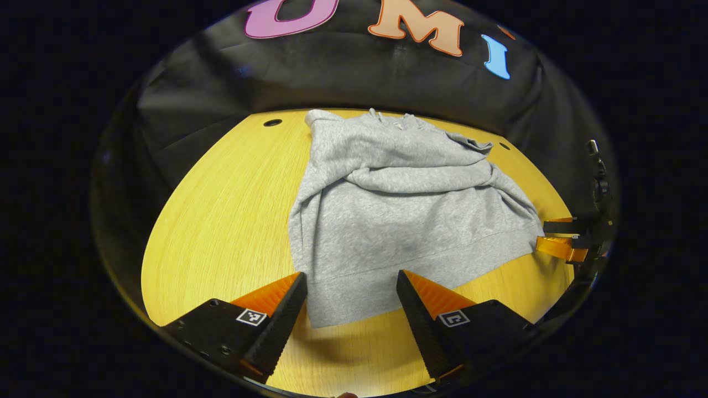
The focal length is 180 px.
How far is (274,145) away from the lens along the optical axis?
0.324 m

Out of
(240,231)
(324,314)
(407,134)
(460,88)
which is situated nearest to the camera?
(324,314)

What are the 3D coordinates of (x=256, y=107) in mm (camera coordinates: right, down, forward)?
(-325, -363, 444)

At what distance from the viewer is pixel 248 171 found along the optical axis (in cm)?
26.3

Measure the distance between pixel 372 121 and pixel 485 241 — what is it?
1.320ft

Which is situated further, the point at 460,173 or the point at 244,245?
the point at 460,173

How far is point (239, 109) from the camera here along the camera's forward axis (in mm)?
426

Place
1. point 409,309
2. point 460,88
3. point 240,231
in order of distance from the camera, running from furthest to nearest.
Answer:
point 460,88
point 240,231
point 409,309

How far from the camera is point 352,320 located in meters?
0.127

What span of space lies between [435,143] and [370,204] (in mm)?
179

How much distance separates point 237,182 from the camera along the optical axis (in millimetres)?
242

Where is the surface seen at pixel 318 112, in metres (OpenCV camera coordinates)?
(-0.065, -0.188, 0.280)

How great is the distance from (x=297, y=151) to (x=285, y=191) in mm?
116

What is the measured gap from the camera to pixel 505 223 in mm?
195

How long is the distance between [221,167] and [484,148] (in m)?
0.528

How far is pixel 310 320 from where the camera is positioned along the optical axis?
0.124 metres

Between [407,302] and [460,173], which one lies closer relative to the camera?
[407,302]

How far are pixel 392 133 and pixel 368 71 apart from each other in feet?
1.088

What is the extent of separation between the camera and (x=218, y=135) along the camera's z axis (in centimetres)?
43.8

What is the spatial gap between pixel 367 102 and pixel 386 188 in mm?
415

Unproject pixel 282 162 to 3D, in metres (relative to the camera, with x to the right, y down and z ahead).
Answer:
(-0.124, -0.081, 0.283)

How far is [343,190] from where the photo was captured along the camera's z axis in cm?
23.3
